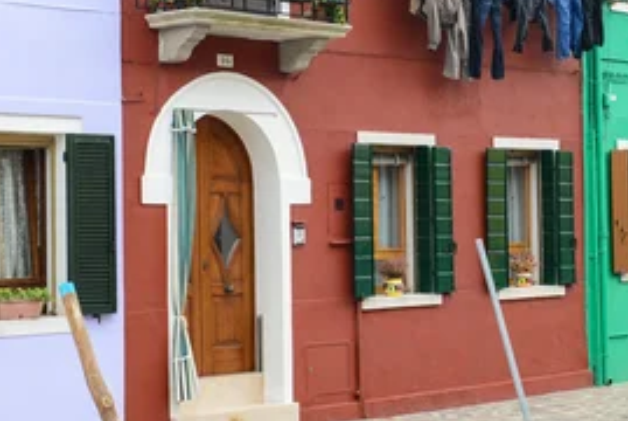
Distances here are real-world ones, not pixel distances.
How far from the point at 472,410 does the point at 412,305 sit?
3.77 ft

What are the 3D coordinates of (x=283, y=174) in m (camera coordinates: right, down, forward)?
(-0.26, -0.31, 13.68)

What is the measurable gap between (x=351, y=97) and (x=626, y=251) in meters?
4.26

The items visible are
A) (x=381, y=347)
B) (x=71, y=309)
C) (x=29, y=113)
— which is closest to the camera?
(x=71, y=309)

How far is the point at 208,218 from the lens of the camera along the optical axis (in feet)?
44.7

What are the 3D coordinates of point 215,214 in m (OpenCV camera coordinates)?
(-0.83, 0.03, 13.68)

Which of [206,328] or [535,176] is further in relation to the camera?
[535,176]

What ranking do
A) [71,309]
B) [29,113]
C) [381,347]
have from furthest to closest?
[381,347] → [29,113] → [71,309]

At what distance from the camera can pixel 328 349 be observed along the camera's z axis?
14.0 metres

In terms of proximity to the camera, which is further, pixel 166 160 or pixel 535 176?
pixel 535 176

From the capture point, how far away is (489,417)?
14.3 metres

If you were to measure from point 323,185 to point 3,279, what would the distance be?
3.24 metres

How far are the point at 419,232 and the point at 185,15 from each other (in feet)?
12.5

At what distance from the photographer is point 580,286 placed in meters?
16.6

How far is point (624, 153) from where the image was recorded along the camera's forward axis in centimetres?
1703

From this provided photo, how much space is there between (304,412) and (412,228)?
7.39 ft

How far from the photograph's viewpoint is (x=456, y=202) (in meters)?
15.3

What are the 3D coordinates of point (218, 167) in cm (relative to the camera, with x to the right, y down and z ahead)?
(-81, -37, 1373)

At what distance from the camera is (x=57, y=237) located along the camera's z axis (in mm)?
12133

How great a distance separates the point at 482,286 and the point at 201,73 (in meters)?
3.93

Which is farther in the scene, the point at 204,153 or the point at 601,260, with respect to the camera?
the point at 601,260

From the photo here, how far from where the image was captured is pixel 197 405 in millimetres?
13264

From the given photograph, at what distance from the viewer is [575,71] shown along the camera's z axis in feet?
55.0
